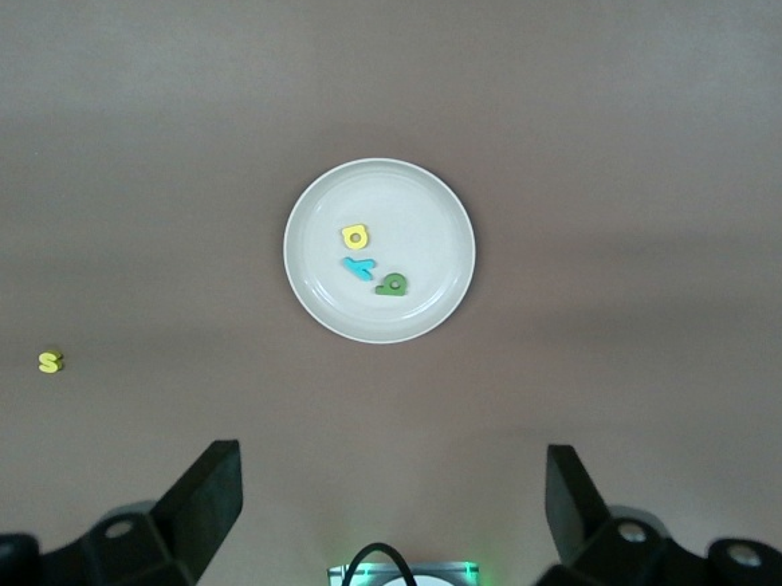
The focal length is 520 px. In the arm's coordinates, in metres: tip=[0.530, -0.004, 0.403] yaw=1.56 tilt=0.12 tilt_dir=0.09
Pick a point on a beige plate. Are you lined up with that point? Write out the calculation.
Beige plate: pixel (416, 211)
Spot straight below the gripper: (413, 234)
Gap right in the picture ≈ 0.004 m
Gap up in the picture ≈ 0.024 m
Picture right, in the arm's axes = (cos(yaw), sin(yaw)) = (cos(1.56), sin(1.56)) = (0.011, 1.000)
Picture up, in the arm's axes = (-sin(yaw), cos(yaw)) = (-1.000, 0.011)
Move = gap right × picture right + gap up × picture up = 0.004 × (0.011, 1.000) + 0.024 × (-1.000, 0.011) = (-0.024, 0.004) m
New position = tip + move = (0.530, -0.004) + (-0.024, 0.004) = (0.506, 0.000) m
Length of the move = √((-0.024)² + 0.004²) = 0.024 m
Lined up (within 0.02 m)? 0.024 ≥ 0.02, so no
